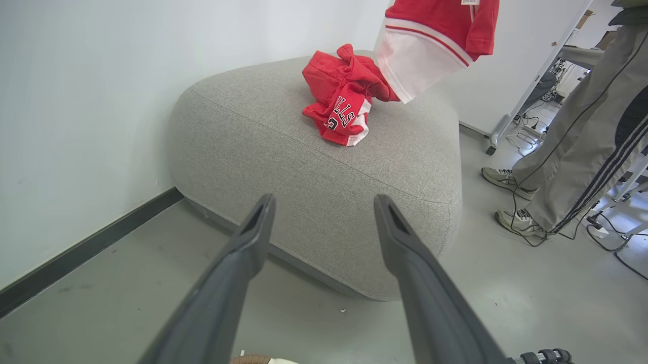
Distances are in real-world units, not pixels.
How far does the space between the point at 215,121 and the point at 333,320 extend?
452 millimetres

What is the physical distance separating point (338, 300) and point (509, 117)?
170.1 centimetres

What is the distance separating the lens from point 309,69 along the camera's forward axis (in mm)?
405

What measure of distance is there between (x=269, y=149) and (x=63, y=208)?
0.355 metres

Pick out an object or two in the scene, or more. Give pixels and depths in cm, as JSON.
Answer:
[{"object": "white panel", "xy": [420, 56], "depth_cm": 37.9}, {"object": "grey seat", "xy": [324, 167], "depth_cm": 37.6}, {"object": "red lettered jersey", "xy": [344, 96], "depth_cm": 35.5}]

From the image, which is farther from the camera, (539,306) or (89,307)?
(539,306)

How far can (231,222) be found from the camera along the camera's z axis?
0.489 meters

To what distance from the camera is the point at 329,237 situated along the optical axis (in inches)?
16.26

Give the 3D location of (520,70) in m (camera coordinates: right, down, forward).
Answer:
(1.173, -0.750, 1.413)

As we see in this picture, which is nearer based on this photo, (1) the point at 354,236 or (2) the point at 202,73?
(1) the point at 354,236

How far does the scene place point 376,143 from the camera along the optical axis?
1.317 feet

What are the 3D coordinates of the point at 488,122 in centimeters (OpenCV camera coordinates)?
(110.8, -48.6, 162.3)

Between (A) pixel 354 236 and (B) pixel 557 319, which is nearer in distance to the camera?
(A) pixel 354 236

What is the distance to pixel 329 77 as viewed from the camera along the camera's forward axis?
37.5 cm

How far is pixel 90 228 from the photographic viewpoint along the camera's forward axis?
441 mm

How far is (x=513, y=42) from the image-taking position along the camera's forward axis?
1348 mm

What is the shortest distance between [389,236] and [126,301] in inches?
21.25

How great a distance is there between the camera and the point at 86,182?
39.9 centimetres
